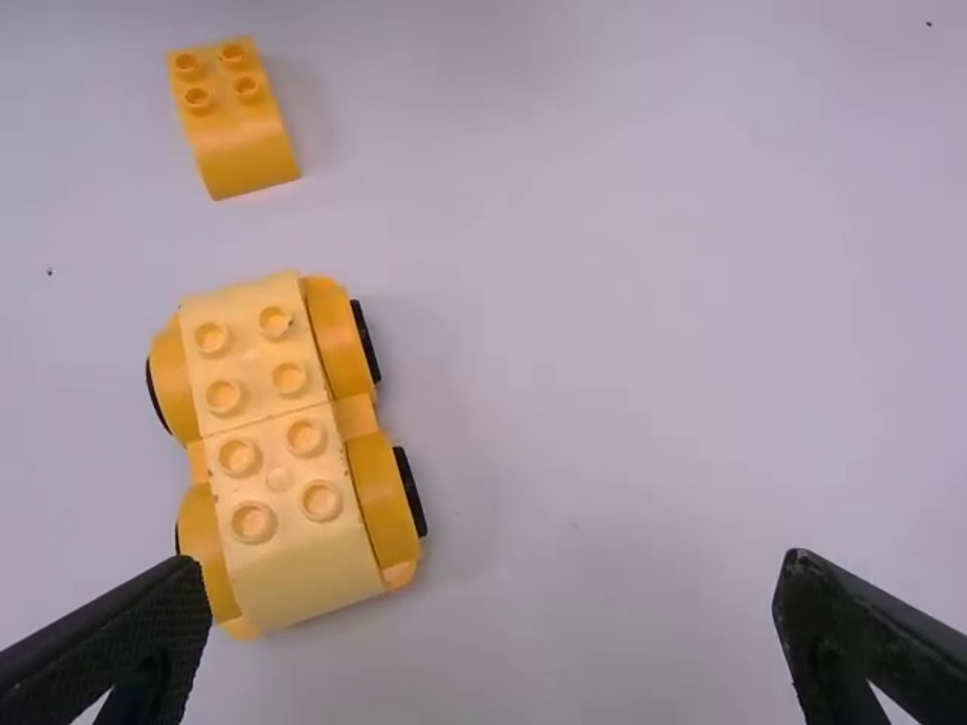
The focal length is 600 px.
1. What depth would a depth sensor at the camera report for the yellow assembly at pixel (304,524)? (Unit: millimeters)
139 mm.
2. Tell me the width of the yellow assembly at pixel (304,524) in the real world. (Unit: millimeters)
51 mm.
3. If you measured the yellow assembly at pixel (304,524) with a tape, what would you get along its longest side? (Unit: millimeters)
88 mm.
